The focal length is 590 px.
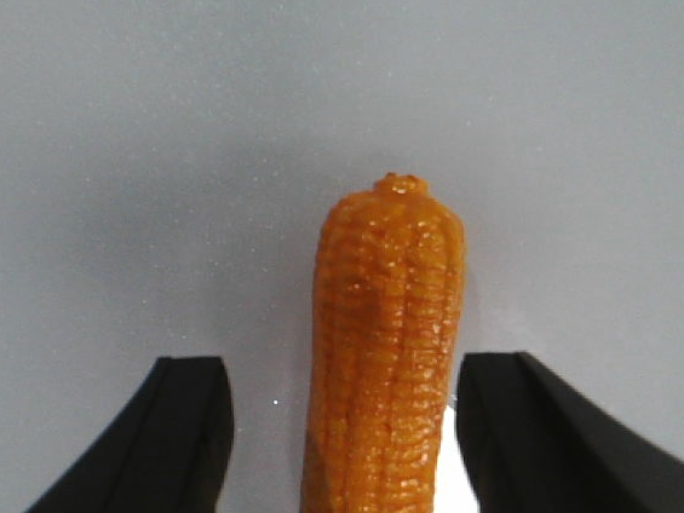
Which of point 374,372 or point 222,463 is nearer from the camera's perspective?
point 222,463

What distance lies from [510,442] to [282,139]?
14.3 centimetres

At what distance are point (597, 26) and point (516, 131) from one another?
4.5 cm

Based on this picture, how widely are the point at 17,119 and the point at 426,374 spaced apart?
16.5 cm

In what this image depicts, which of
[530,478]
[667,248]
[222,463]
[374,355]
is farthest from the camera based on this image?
[667,248]

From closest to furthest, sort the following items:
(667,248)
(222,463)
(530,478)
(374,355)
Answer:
(530,478) → (222,463) → (374,355) → (667,248)

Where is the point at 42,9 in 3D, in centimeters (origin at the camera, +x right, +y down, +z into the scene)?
(-10.5, -8.7, 20.7)

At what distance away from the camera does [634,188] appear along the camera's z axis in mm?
205

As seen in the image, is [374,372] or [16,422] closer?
[374,372]

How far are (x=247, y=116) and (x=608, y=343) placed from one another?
0.478ft

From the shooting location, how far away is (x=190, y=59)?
20.7 centimetres

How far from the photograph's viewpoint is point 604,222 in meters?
0.205

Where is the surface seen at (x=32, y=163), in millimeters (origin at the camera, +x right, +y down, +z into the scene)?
(-109, -33, 208)

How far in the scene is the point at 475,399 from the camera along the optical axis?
0.338 feet

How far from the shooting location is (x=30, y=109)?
8.19 inches

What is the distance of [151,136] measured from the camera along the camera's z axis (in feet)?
0.681

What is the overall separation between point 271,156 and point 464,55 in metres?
0.075

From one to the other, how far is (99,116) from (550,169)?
15.7 cm

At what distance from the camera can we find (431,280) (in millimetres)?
161

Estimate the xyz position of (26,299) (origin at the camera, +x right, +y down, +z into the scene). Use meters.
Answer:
(-0.111, 0.015, 0.210)

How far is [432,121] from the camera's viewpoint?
20.6 cm

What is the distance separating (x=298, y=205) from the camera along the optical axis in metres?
0.207
